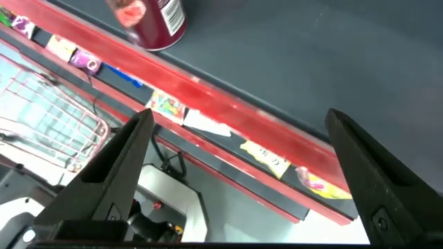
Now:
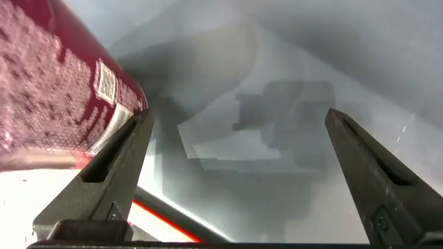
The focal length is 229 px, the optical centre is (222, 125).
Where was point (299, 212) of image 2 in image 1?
[252, 58]
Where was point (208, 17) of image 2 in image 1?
out of view
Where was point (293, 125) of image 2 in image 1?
[250, 14]
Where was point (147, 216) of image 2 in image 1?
[161, 62]
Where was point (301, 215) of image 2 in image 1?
[253, 59]
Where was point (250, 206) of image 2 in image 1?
[221, 55]
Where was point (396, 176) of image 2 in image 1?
on the gripper
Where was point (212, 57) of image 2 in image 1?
out of view
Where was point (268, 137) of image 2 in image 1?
[233, 21]
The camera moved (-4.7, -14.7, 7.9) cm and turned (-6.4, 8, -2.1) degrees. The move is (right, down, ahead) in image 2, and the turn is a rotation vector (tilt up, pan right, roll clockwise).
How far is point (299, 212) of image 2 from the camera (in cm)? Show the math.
In image 1: (252, 58)
Lens distortion: small
Without the rotation = (252, 58) rotated by (6.4, -8, 2.1) degrees = (223, 31)
Shift in y = 31 - 212 = -181 px
Pixels from centre = 31 - 125 = -94 px
Depth = (focal length · move down - pixels from centre · move ahead) / shift = (229 · (-14.7) - (-94) · 7.9) / (-181) = (-3366.3 - (-742.6)) / (-181) = -2623.7 / (-181) = 14.5 cm
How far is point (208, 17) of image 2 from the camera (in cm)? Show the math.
In image 1: out of view, so can't triangulate
Depth ≈ 16.5 cm
